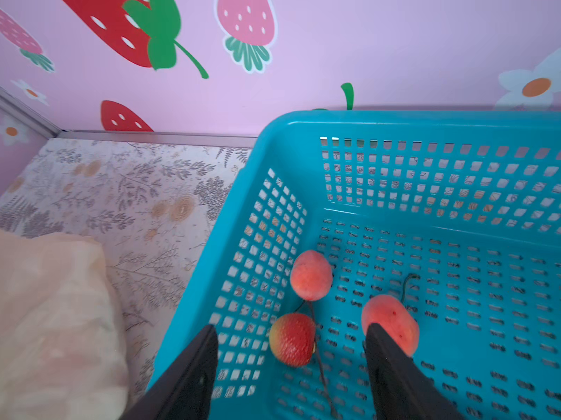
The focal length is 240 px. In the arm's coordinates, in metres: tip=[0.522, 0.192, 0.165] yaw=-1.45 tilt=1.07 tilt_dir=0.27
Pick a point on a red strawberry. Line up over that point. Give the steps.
Red strawberry: pixel (292, 338)
Going straight down, the gripper lands at: (331, 355)
Gap right in the picture ≈ -0.026 m
Gap up in the picture ≈ 0.011 m
Picture right, in the arm's axes = (cos(yaw), sin(yaw)) = (cos(-1.45), sin(-1.45)) = (0.121, -0.993)
Picture up, in the arm's axes = (-sin(yaw), cos(yaw)) = (0.993, 0.121)
Move = gap right × picture right + gap up × picture up = -0.026 × (0.121, -0.993) + 0.011 × (0.993, 0.121) = (0.008, 0.027) m
Target = tip + move = (0.522, 0.192) + (0.008, 0.027) = (0.530, 0.219) m
Length of the move = √(0.008² + 0.027²) = 0.028 m
Lined up already (within 0.02 m)? 0.028 ≥ 0.02, so no
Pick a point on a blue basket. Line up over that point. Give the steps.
Blue basket: pixel (469, 123)
Going straight down, the gripper lands at: (331, 355)
Gap right in the picture ≈ 0.118 m
Gap up in the picture ≈ 0.120 m
Picture right, in the arm's axes = (cos(yaw), sin(yaw)) = (cos(-1.45), sin(-1.45)) = (0.121, -0.993)
Picture up, in the arm's axes = (-sin(yaw), cos(yaw)) = (0.993, 0.121)
Move = gap right × picture right + gap up × picture up = 0.118 × (0.121, -0.993) + 0.120 × (0.993, 0.121) = (0.133, -0.103) m
Target = tip + move = (0.522, 0.192) + (0.133, -0.103) = (0.655, 0.089) m
Length of the move = √(0.133² + (-0.103)²) = 0.168 m
Lined up already (within 0.02 m)? 0.168 ≥ 0.02, so no
